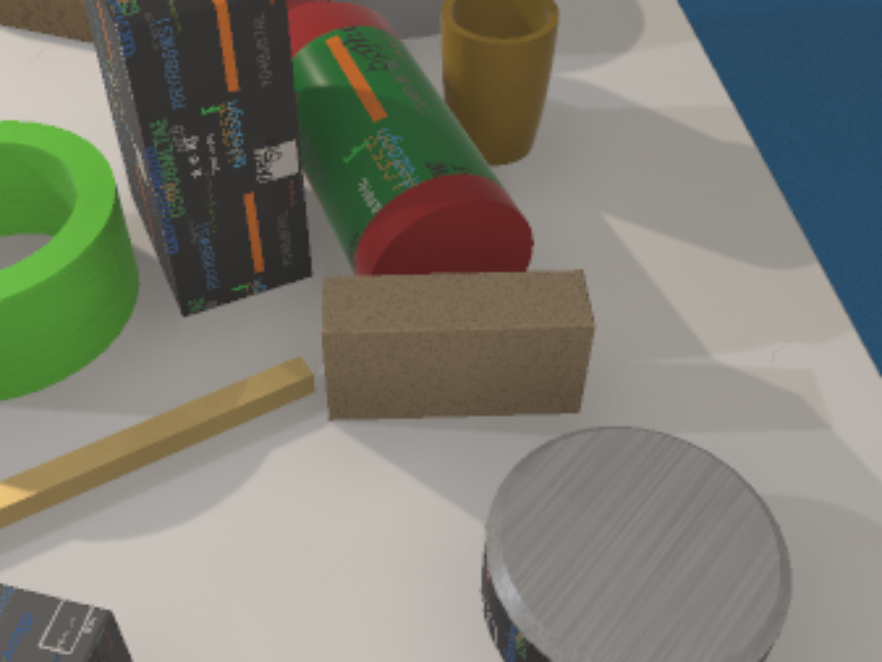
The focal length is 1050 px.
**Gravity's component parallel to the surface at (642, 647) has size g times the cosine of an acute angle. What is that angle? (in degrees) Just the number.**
90

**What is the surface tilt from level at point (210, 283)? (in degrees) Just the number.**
90

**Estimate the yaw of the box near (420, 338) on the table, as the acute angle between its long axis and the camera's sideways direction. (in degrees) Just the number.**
3

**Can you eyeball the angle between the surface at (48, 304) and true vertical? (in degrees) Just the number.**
0

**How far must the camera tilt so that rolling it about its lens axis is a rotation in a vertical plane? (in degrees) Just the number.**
48

